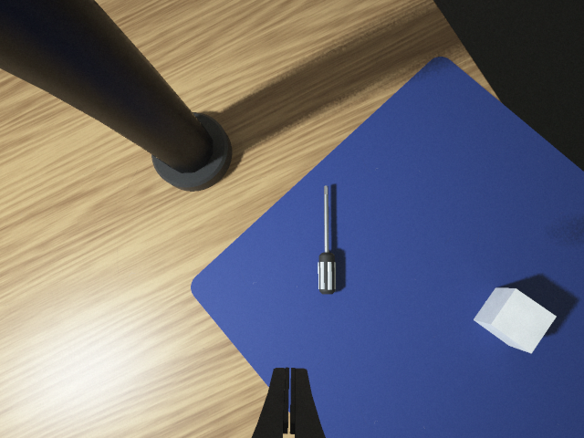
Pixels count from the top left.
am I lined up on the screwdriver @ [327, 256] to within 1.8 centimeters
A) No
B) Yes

A

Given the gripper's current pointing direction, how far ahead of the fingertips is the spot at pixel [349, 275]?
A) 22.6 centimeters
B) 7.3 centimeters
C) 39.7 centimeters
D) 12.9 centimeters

A

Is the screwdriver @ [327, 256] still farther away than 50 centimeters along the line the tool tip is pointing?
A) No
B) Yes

A

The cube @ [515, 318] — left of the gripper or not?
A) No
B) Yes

A

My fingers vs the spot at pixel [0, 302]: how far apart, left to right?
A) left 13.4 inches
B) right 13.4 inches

A

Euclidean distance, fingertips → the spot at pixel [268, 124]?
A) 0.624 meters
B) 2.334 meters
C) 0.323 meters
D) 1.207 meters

C

